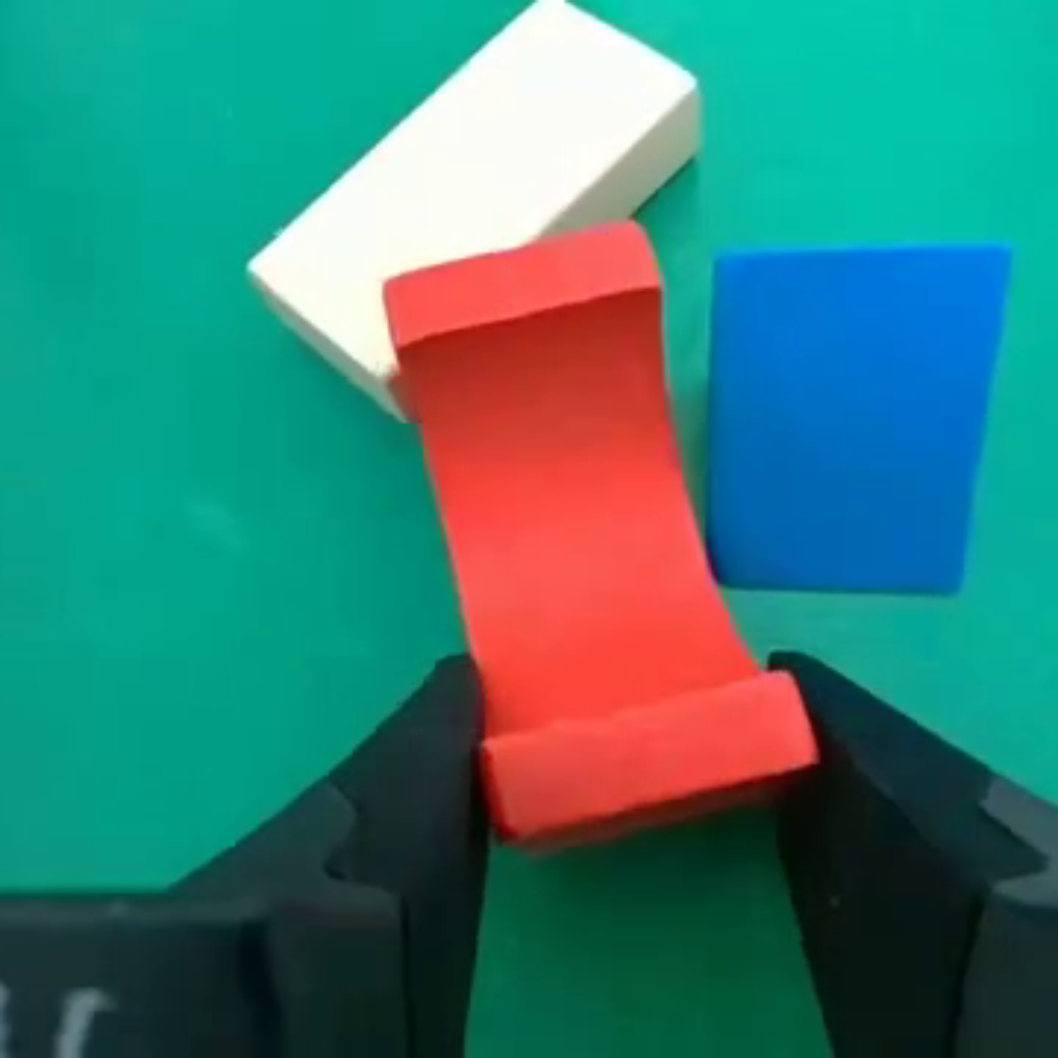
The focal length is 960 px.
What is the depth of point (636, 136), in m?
0.127
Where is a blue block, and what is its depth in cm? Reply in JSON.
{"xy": [853, 327], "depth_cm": 10.9}
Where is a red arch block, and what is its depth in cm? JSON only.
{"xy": [645, 724], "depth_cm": 8.8}
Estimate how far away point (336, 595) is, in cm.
13.0
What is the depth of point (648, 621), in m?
0.103
